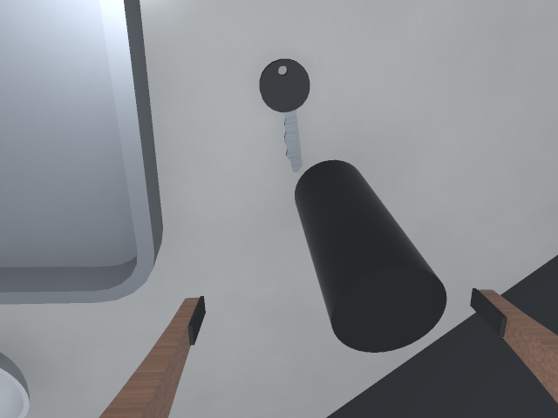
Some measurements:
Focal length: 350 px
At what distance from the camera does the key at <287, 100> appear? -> Roughly 157 millimetres from the viewpoint.
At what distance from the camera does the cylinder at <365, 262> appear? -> Roughly 108 millimetres from the viewpoint.
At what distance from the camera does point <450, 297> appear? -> Roughly 233 millimetres from the viewpoint.
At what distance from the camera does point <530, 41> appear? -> Roughly 158 millimetres from the viewpoint.
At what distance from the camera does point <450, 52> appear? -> Roughly 157 millimetres from the viewpoint.
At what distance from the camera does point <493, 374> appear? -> Roughly 505 millimetres from the viewpoint.
